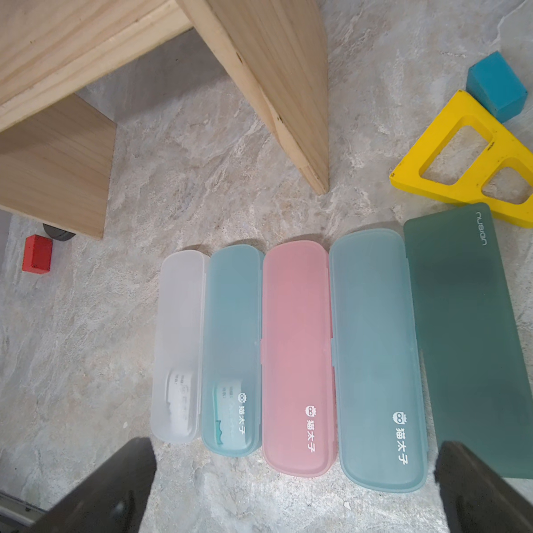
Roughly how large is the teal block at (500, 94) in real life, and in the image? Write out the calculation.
Physical span: about 5.5 cm
Edge pixels: (477, 62), (515, 116)
Apparent span = sqrt((515 - 477)^2 + (116 - 62)^2) = 66 px
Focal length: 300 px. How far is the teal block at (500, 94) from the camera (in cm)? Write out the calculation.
Depth = focal length * physical span / apparent span = 300 * 5.5 / 66 = 25.0 cm
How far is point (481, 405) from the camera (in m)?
0.23
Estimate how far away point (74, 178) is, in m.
0.46
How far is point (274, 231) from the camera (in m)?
0.36
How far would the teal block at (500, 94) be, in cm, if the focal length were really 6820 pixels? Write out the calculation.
Depth = focal length * physical span / apparent span = 6820 * 5.5 / 66 = 568.3 cm
